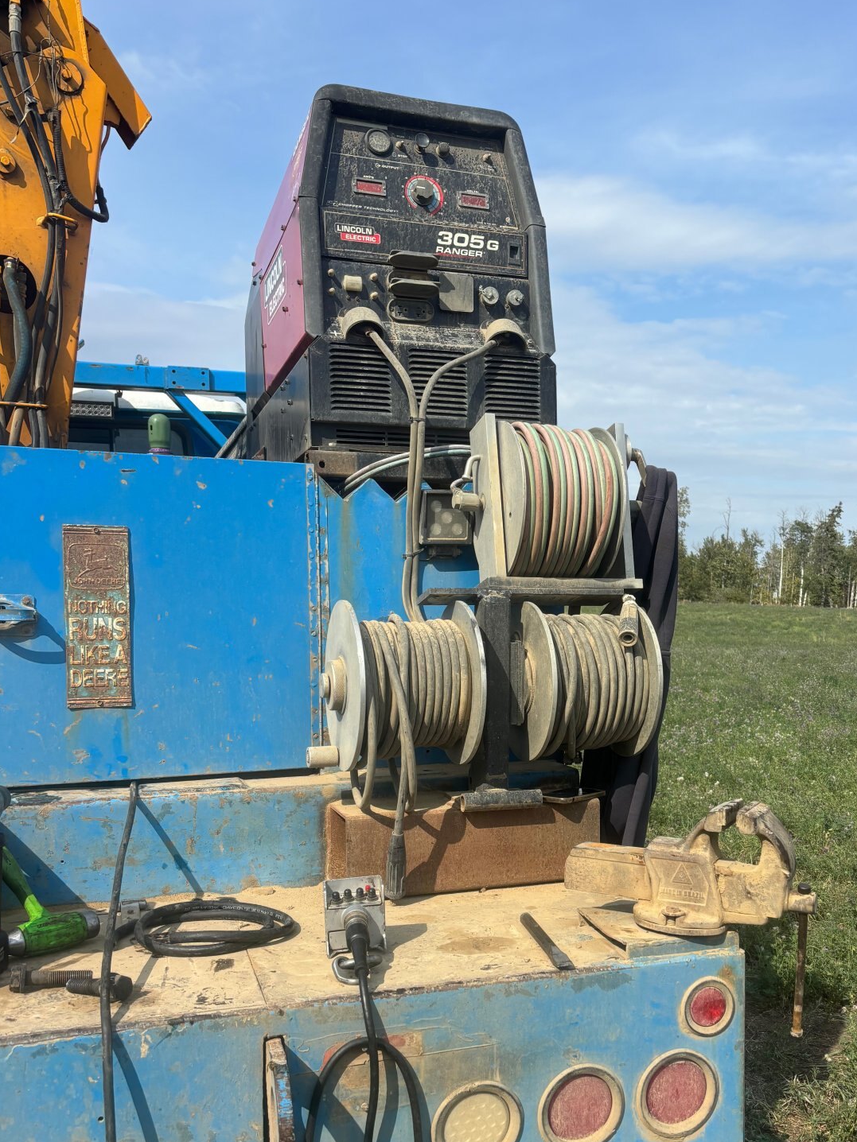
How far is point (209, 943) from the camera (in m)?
2.506
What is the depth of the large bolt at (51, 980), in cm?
219.3
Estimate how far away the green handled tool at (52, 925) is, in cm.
239.6
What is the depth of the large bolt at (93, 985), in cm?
212.9
